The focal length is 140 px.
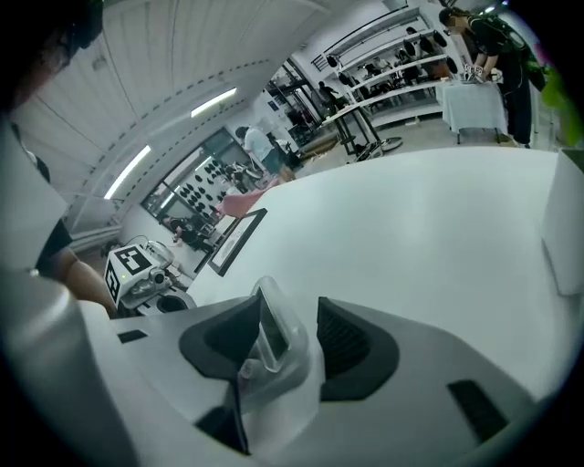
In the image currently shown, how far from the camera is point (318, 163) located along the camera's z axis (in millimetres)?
3018

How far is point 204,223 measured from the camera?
401.5 centimetres

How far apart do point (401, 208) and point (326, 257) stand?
0.104 m

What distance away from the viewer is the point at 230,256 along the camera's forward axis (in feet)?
1.002

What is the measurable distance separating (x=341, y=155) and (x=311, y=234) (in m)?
2.953

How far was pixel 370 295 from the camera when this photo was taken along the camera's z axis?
0.101 metres

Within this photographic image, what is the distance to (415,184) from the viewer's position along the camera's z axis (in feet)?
0.430

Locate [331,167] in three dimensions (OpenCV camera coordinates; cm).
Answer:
(75.3, -121.5, 241.0)

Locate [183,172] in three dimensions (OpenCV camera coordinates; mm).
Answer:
(-3361, -1830, 3446)

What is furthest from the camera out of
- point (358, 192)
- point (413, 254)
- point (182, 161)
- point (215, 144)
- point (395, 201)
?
point (215, 144)

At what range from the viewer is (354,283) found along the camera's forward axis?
0.384 ft

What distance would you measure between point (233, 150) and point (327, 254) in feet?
17.615

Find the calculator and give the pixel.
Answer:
(271, 330)

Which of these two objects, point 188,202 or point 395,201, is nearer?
point 395,201

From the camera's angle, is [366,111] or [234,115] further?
[234,115]

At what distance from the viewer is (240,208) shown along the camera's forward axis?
4.826ft

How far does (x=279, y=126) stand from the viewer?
450.7cm

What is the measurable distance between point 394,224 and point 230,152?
5352 mm
